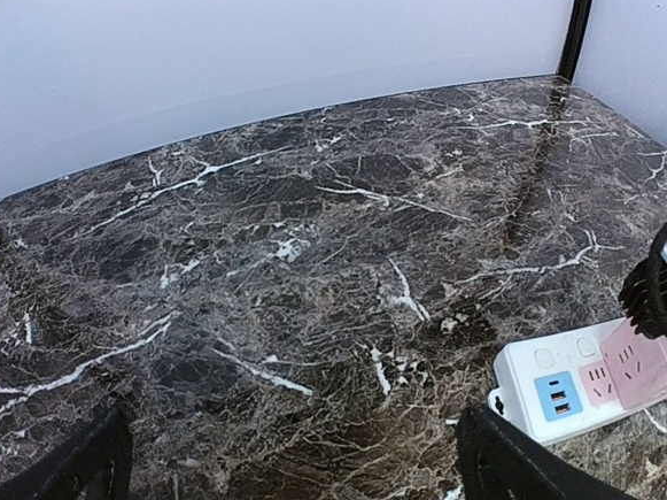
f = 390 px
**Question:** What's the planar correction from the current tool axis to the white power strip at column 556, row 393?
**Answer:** 0.181 m to the right, 0.105 m down

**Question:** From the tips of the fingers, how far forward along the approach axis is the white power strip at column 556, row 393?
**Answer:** around 0.085 m

